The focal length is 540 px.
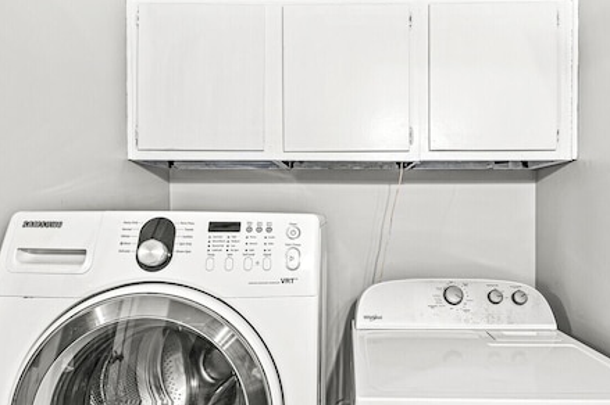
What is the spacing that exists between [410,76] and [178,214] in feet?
3.46

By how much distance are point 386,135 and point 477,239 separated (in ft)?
2.28

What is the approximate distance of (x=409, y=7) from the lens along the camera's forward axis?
197cm

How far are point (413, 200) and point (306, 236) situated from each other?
113cm

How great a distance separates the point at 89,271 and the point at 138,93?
0.95 meters

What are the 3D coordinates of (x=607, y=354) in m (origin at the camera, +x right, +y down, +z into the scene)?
(0.97, 0.49, 1.63)

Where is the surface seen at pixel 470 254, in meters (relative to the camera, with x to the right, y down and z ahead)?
(0.73, 0.23, 2.30)

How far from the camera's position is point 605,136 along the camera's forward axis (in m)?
1.69

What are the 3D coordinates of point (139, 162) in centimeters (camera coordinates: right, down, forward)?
(-63, -15, 214)

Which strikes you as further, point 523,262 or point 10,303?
point 523,262

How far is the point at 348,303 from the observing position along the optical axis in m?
2.33

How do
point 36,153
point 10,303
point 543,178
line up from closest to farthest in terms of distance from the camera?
1. point 10,303
2. point 36,153
3. point 543,178

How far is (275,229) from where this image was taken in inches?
51.9

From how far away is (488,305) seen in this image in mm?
1944

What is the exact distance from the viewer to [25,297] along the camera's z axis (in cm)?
130

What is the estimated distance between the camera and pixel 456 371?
1.33m

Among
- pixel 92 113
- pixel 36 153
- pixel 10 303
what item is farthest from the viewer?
pixel 92 113

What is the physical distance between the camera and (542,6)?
1.93 meters

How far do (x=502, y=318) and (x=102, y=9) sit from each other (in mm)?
1775

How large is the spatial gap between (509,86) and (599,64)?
0.31 m

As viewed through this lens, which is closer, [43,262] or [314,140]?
[43,262]

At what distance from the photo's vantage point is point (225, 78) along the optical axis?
2.02 metres

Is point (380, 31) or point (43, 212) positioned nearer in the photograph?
point (43, 212)
